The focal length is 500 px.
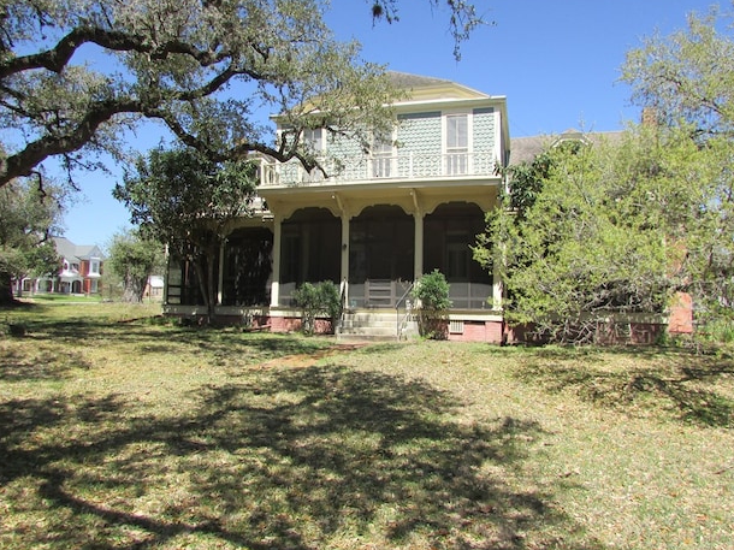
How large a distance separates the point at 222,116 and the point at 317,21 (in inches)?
126

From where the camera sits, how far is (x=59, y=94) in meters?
12.8

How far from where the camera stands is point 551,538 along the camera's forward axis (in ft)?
12.2

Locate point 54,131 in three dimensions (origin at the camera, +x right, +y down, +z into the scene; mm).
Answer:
(-8022, -3681, 12961)

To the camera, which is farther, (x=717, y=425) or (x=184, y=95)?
(x=184, y=95)

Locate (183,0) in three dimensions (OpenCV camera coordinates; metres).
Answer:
(-3.49, -5.21, 9.55)

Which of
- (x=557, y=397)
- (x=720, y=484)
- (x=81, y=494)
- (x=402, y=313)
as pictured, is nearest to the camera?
(x=81, y=494)

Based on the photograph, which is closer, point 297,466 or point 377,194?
point 297,466

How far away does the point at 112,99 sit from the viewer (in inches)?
444

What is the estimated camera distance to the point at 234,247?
19359mm

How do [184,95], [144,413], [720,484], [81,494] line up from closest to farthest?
[81,494] → [720,484] → [144,413] → [184,95]

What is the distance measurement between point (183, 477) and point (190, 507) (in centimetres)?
59

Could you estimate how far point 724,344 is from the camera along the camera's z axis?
6.57 metres

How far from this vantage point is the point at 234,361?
1057 centimetres

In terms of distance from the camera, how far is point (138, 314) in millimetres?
23383

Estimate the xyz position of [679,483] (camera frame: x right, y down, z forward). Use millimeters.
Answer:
(3056, 2036, 4864)

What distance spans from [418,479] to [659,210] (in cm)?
505

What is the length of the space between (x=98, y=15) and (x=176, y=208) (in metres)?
7.28

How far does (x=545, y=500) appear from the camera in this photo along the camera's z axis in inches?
171

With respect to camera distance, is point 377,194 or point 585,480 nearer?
point 585,480

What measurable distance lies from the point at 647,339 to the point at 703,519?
1146 centimetres

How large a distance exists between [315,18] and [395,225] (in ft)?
24.0

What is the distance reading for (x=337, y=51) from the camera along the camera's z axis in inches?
480
